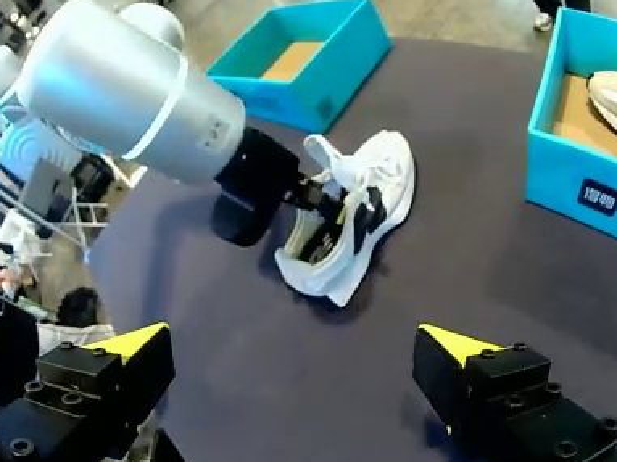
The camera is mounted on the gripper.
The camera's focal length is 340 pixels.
- What's the depth to the spot at pixel x=153, y=284? Use a full sentence.
- The spot at pixel x=153, y=284 lies at roughly 711 mm from the camera.
- Which is the more faraway one, the spot at pixel x=200, y=301 or the spot at pixel x=458, y=412? Use a full sentence.
- Between the spot at pixel x=200, y=301 and the spot at pixel x=458, y=412, the greater distance from the camera belongs to the spot at pixel x=200, y=301.
- Estimate the distance that separates the spot at pixel x=389, y=90 and the spot at pixel x=347, y=195. Use a full sentence.
- The distance separating the spot at pixel x=389, y=90 and the spot at pixel x=347, y=195 is roughly 325 mm.
